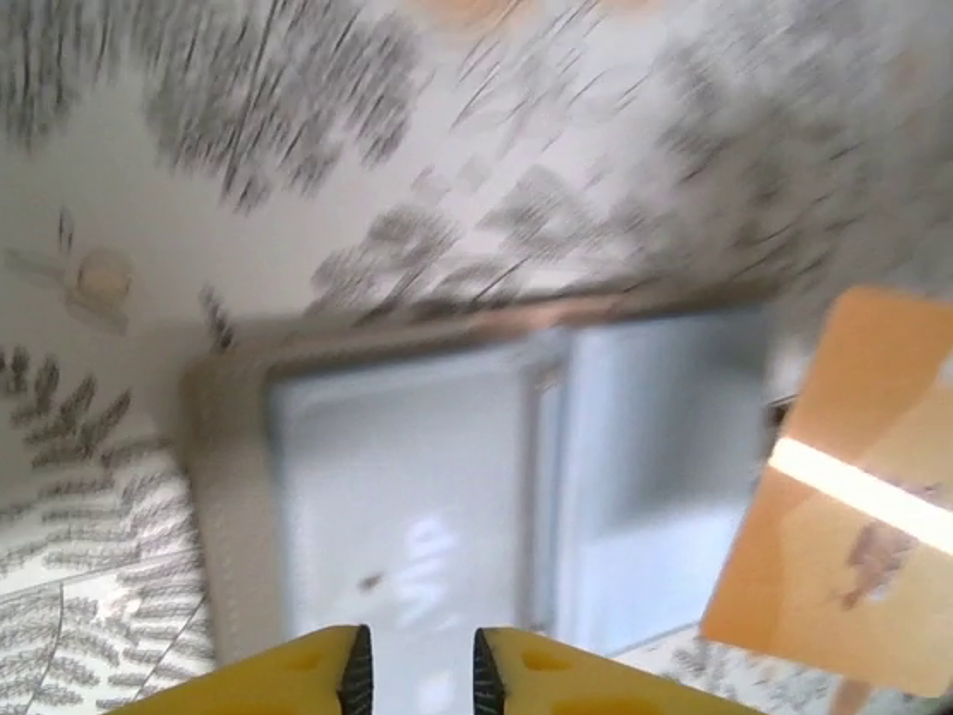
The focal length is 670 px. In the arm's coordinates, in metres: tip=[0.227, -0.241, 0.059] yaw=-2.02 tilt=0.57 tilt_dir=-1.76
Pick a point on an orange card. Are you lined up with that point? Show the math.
Orange card: at (842, 498)
Spot straight below the gripper: (312, 541)
Offset right in the image ~ 0.098 m
Offset up in the image ~ 0.001 m
Image right, in the arm's axes = (cos(yaw), sin(yaw)) = (cos(-2.02), sin(-2.02)) = (-0.434, -0.901)
Image up, in the arm's axes = (-sin(yaw), cos(yaw)) = (0.901, -0.434)
Move = offset right * image right + offset up * image up = 0.098 * (-0.434, -0.901) + 0.001 * (0.901, -0.434) = (-0.042, -0.089) m
Goal = tip + move = (0.227, -0.241) + (-0.042, -0.089) = (0.185, -0.330) m
Length of the move = sqrt((-0.042)**2 + (-0.089)**2) = 0.098 m
Lined up (within 0.02 m)? 0.098 >= 0.02, so no
